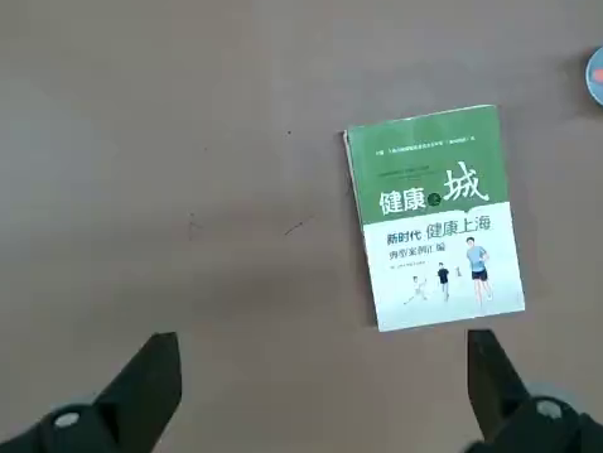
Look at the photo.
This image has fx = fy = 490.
1. Would the book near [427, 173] remain out ahead of the end effector after it moves 60 centimetres forward?
no
2. how far left or right do the fingers have to go to be in line with the book
Roughly is fine.
9 centimetres right
